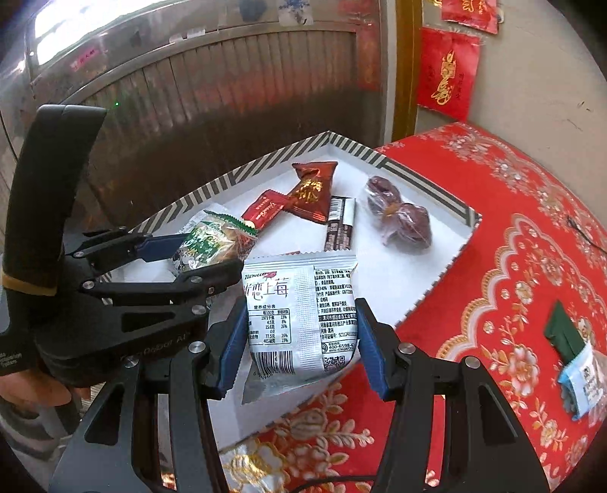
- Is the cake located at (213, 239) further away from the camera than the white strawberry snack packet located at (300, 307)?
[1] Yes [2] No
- 1
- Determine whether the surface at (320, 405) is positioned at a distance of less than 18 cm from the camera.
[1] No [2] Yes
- 2
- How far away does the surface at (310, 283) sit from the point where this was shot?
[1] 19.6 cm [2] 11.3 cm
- 2
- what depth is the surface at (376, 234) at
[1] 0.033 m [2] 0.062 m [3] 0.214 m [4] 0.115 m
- 3
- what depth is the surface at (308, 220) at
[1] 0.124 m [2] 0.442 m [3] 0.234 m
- 3
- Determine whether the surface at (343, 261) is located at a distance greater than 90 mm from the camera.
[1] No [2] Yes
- 2
